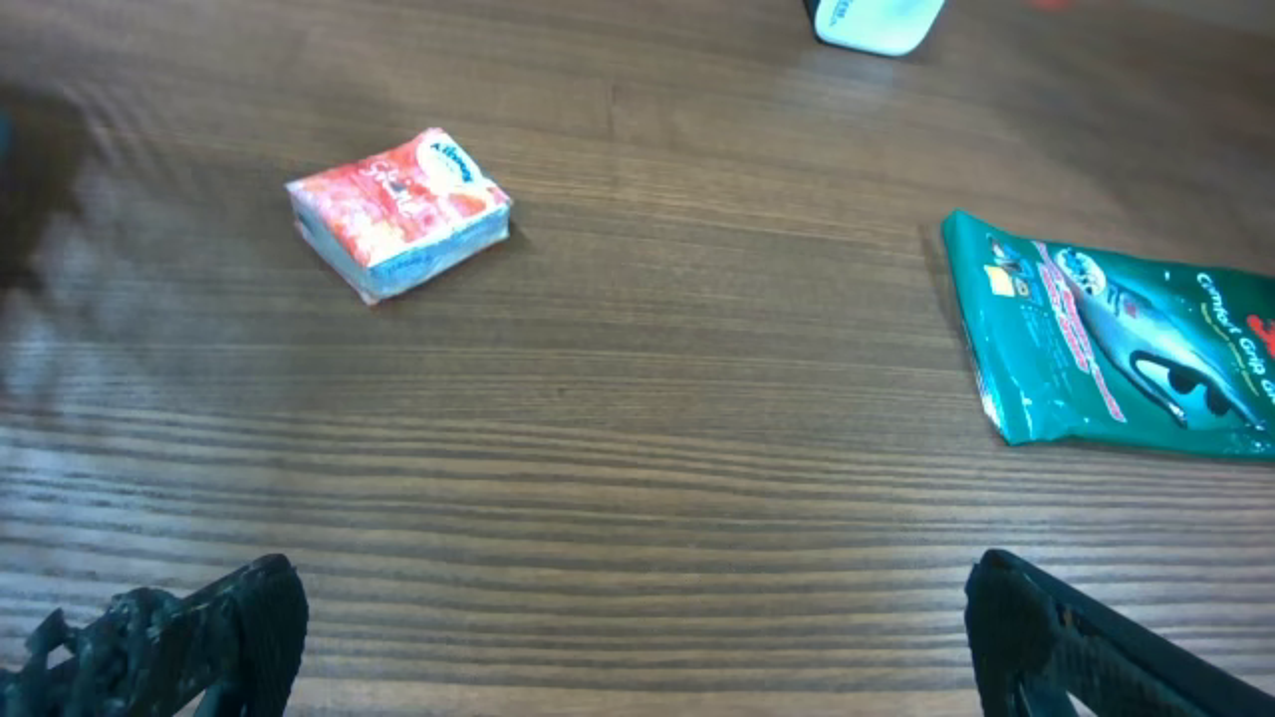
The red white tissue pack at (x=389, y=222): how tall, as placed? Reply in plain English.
I'd say 1.2 inches.
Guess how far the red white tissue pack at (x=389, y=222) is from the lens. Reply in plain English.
9.7 inches, roughly.
